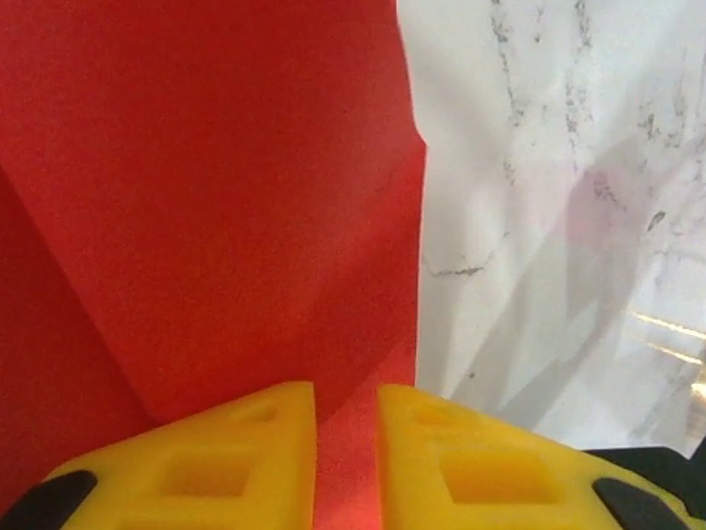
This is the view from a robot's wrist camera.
(1) How far apart are the spot at (340,421) and the spot at (557,436) in real space, point to point, in mm?
Solution: 118
(2) Tell me the distance from the camera to the spot at (255,510). [mm]
Solution: 60
(3) How far into the scene is the spot at (218,249), counting from the camera, in mm?
Solution: 72
(4) In this picture, how far from the camera is the spot at (333,55), in mm?
Solution: 78
